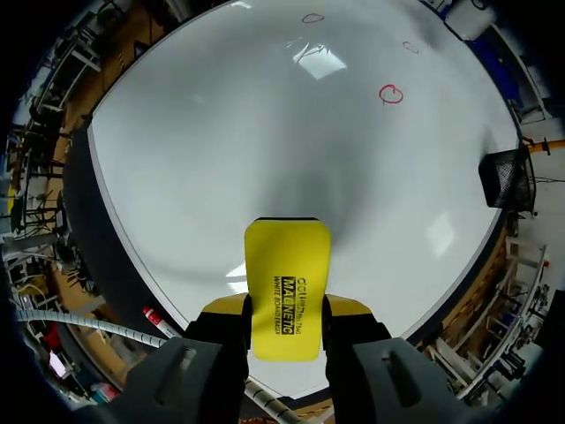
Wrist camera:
Can you tell if the spot at pixel (401, 120) is more than 6 cm away from the camera?
yep

Can you see whether the eraser near (287, 266) or the spot at pixel (161, 321) is farther from the camera?
the spot at pixel (161, 321)

Find the distance between the spot at pixel (387, 172) and the camera. [cm]
about 16.1 cm

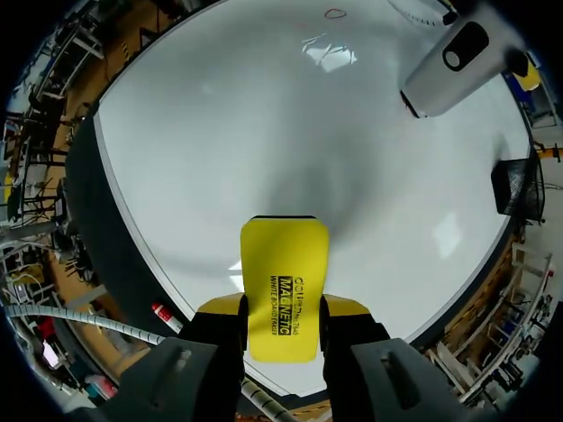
Can you tell if the spot at pixel (408, 226) is more than 30 cm away from the camera?
nope

Can you see whether the eraser near (284, 282) or the spot at pixel (442, 243) is farther from the camera?
the spot at pixel (442, 243)

Find the distance between the spot at pixel (428, 191) and the camera. [cm]
about 15.8 cm

